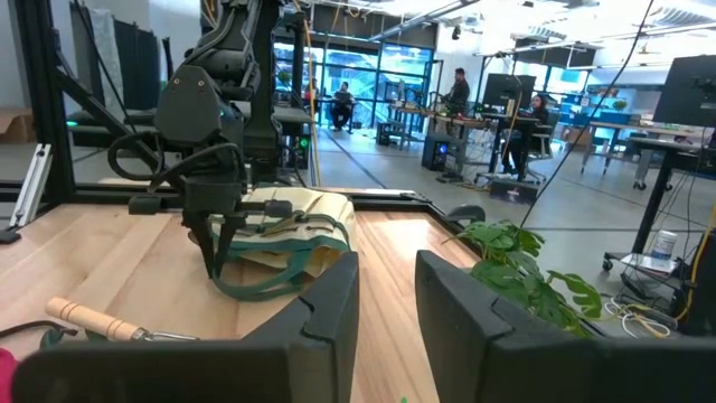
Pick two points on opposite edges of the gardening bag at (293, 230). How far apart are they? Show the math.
True span ≈ 14.2 cm
Endpoints: (267, 299), (309, 190)
Apparent span = √((309 − 267)² + (299 − 190)²) = 117 px
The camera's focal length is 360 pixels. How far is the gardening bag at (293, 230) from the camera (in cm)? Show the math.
Distance from the camera = focal length × true span / apparent span = 360 × 14.2 / 117 = 43.7 cm
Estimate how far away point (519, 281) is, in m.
0.326
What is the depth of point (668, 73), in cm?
233.4
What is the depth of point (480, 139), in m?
5.189
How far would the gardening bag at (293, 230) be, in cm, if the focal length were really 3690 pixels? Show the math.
Distance from the camera = focal length × true span / apparent span = 3690 × 14.2 / 117 = 447.8 cm
